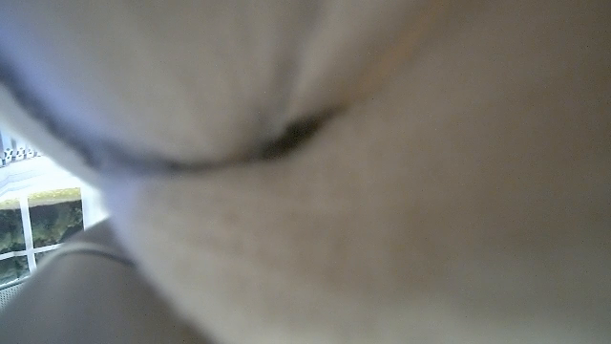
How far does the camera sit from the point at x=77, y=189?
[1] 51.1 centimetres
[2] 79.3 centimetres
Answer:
[1] 51.1 centimetres
